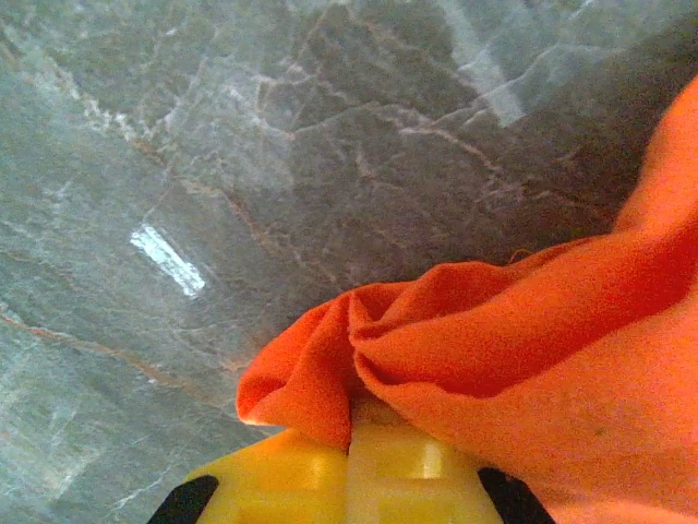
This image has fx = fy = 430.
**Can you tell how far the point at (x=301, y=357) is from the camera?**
roughly 78 millimetres

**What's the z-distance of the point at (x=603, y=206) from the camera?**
roughly 75 millimetres

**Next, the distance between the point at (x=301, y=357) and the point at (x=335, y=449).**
roughly 17 millimetres

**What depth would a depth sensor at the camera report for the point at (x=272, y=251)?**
roughly 79 millimetres

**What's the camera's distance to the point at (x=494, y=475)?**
roughly 62 millimetres

